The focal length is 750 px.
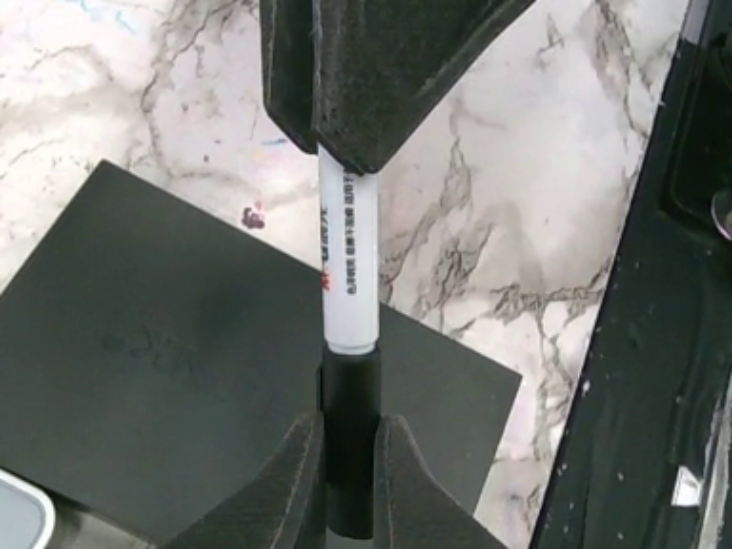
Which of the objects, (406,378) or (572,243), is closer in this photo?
(406,378)

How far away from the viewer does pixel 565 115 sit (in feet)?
1.127

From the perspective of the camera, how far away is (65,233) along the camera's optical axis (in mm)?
236

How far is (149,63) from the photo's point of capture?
30.0cm

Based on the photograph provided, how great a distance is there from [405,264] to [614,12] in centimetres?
19.1

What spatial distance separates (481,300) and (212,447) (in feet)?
0.404

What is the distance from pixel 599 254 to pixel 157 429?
0.640 feet

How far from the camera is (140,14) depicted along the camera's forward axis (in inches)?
12.17

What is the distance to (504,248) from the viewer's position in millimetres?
304

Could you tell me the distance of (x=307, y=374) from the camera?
236mm

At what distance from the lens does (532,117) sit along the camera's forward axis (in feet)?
1.109

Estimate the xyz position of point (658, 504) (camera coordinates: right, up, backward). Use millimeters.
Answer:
(111, -87, -272)

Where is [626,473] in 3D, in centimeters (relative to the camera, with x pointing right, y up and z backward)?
(9.9, -7.5, -27.5)

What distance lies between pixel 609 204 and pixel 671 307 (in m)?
0.052

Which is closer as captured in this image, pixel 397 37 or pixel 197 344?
pixel 397 37

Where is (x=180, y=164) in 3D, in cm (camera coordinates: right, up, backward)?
(-6.9, 4.0, -28.4)

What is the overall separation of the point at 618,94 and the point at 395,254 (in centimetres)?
14.9

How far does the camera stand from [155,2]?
0.313 m

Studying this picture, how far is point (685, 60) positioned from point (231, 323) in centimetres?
27.7

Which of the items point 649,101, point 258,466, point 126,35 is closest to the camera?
point 258,466

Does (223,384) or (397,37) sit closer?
(397,37)

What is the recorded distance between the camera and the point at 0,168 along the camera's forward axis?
267 mm

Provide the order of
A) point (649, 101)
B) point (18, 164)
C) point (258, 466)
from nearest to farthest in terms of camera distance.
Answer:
point (258, 466), point (18, 164), point (649, 101)
